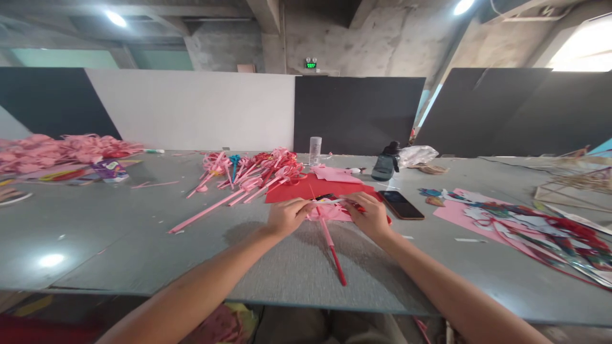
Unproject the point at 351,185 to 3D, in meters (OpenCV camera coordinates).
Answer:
(0.195, 0.072, 0.627)

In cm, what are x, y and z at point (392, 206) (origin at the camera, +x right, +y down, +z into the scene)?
(29.4, 15.0, 50.0)

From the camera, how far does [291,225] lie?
327mm

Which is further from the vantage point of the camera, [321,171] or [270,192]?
[321,171]

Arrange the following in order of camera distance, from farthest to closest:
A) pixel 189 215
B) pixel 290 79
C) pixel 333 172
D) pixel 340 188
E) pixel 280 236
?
pixel 290 79, pixel 333 172, pixel 340 188, pixel 189 215, pixel 280 236

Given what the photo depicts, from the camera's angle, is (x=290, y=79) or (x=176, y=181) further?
(x=290, y=79)

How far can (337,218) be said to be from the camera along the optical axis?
43.4 cm

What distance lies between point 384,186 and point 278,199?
0.446m

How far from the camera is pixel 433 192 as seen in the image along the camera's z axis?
0.603 metres

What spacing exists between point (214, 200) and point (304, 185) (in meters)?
0.334

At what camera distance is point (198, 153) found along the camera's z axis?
1.036 meters

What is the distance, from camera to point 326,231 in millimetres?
370

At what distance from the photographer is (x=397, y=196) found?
0.561 metres

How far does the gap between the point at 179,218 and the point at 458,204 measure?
0.917m

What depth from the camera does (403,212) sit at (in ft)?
1.554

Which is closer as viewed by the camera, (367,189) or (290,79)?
(367,189)

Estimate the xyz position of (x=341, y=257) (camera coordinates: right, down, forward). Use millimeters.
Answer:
(82, 246, 330)

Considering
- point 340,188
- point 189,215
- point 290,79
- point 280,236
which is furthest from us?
point 290,79

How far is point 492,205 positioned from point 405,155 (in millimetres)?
412

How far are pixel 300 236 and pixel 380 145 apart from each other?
91.3 centimetres

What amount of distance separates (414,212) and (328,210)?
27.5 cm

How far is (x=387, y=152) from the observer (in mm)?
623

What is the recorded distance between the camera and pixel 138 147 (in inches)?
43.67
